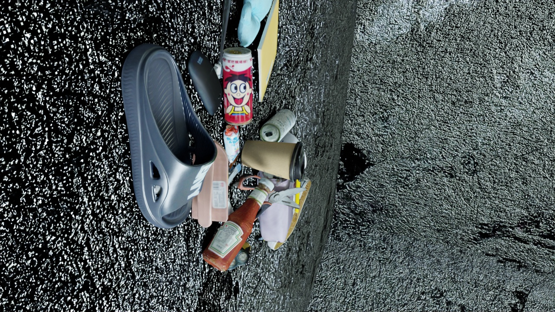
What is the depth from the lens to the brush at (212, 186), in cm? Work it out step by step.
Edges: (214, 141), (214, 221)
Real size across the view ~ 13.4 cm
Size in pixels = 221 - 141 = 80 px
Focal length ~ 400 px
Depth = focal length * real size / size in pixels = 400 * 13.4 / 80 = 67.0 cm
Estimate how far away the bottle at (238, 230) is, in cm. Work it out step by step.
Edges: (268, 179), (212, 266)
Real size across the view ~ 20.9 cm
Size in pixels = sqrt((268 - 212)**2 + (266 - 179)**2) = 103 px
Depth = focal length * real size / size in pixels = 400 * 20.9 / 103 = 81.2 cm
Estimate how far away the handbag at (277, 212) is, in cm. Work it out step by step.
Edges: (270, 174), (269, 241)
Real size across the view ~ 17.9 cm
Size in pixels = sqrt((270 - 269)**2 + (241 - 174)**2) = 67 px
Depth = focal length * real size / size in pixels = 400 * 17.9 / 67 = 106.9 cm
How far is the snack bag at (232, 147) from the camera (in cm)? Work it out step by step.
Edges: (229, 124), (230, 166)
Real size across the view ~ 8.3 cm
Size in pixels = sqrt((230 - 229)**2 + (166 - 124)**2) = 42 px
Depth = focal length * real size / size in pixels = 400 * 8.3 / 42 = 79.0 cm
